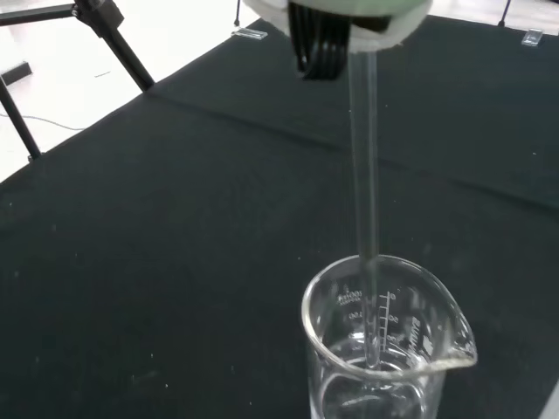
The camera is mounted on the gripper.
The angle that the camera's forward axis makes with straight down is 49°.
